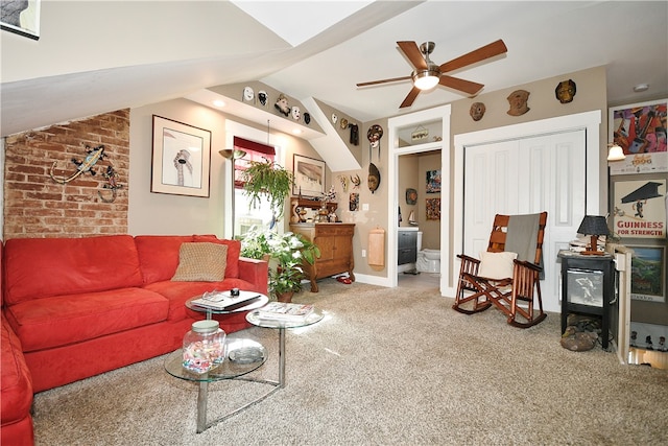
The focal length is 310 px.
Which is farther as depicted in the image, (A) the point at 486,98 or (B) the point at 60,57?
(A) the point at 486,98

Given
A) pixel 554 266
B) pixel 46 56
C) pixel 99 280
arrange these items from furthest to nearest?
pixel 554 266 > pixel 99 280 > pixel 46 56

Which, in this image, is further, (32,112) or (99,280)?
(99,280)

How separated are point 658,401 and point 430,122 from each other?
4.04 m

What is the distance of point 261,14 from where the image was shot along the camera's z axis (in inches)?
83.2

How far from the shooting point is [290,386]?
1805mm

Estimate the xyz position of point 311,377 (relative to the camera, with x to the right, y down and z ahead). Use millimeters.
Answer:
(-141, 968, 1913)

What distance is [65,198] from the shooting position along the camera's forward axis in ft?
8.34

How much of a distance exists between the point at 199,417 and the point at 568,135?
4.22 metres

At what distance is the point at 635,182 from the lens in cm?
392

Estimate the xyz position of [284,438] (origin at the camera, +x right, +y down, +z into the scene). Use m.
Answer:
(-0.22, 0.97, 1.38)

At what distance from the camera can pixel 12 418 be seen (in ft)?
3.38

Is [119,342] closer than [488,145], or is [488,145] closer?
[119,342]

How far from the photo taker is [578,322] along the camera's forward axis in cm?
280

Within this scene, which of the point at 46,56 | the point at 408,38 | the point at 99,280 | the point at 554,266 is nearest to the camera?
the point at 46,56

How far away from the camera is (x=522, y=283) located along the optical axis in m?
2.93

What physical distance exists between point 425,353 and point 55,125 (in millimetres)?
3432

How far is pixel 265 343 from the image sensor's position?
245 centimetres

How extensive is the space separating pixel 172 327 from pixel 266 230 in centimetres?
179

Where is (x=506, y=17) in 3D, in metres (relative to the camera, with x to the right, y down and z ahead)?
(1.41, -1.67, 2.48)

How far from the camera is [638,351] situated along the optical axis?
283 centimetres

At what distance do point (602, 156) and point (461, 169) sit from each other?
141cm

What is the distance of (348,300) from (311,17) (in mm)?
2938
